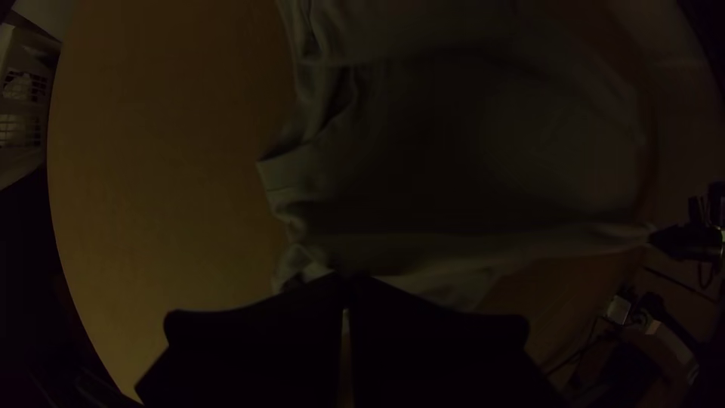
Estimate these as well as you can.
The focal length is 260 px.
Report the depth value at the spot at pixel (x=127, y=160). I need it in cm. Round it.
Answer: About 16 centimetres from the camera.
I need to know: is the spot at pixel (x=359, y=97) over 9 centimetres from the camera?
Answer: Yes.
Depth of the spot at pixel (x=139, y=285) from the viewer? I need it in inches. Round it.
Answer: Roughly 7 inches.
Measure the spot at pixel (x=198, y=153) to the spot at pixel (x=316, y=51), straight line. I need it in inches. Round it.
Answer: Around 4 inches.
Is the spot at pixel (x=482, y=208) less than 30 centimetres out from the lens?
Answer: Yes.
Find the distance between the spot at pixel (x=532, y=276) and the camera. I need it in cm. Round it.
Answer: The depth is 22 centimetres.
